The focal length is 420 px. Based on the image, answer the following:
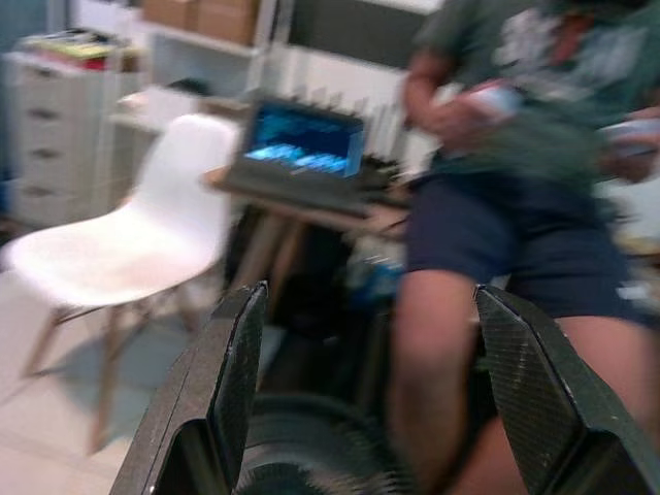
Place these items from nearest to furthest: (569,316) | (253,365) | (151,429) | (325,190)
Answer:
1. (151,429)
2. (253,365)
3. (569,316)
4. (325,190)

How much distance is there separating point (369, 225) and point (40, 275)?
745 mm

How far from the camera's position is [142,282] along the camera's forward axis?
98.3 centimetres

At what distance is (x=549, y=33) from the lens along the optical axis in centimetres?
69.9

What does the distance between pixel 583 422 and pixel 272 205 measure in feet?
2.618

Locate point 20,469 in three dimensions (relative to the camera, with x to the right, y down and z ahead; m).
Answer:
(-0.687, 0.504, 0.915)

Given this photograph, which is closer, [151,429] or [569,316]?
[151,429]

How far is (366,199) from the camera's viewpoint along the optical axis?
97.2 cm

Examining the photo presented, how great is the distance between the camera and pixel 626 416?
6.9 cm

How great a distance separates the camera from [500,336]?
0.317ft

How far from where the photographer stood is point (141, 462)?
61mm

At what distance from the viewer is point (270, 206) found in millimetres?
846

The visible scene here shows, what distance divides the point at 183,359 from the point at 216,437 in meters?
0.016

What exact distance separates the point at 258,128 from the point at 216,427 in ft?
3.382

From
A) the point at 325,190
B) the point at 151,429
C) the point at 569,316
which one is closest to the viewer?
the point at 151,429

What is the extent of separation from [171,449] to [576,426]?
0.065 meters

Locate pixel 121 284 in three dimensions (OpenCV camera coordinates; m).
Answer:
(-0.488, 0.100, 0.959)

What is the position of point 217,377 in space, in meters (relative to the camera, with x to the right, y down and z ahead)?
(-0.020, 0.024, 0.074)

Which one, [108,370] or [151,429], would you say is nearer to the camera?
[151,429]

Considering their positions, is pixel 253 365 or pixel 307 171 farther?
pixel 307 171

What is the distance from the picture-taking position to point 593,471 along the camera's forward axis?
6.8 centimetres

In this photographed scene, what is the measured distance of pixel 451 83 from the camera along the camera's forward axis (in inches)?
33.42

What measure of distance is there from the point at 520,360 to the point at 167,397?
0.069m
